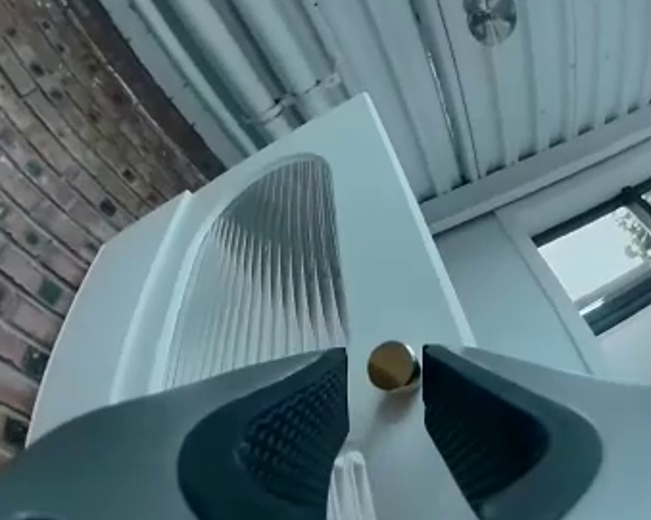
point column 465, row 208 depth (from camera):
61.0 in
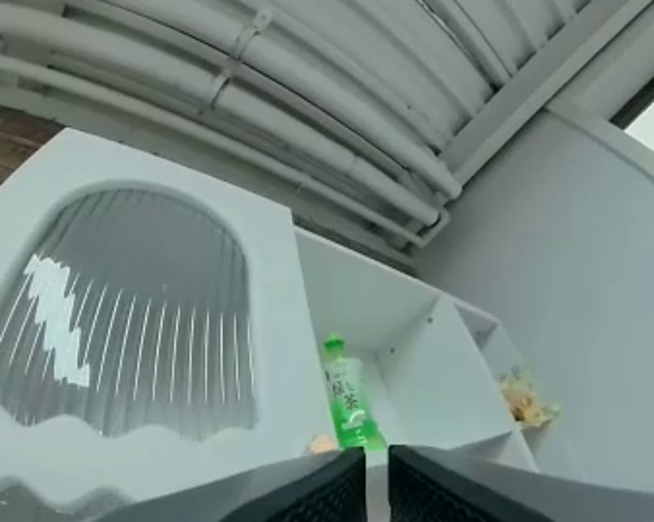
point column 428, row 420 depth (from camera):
20.4 in
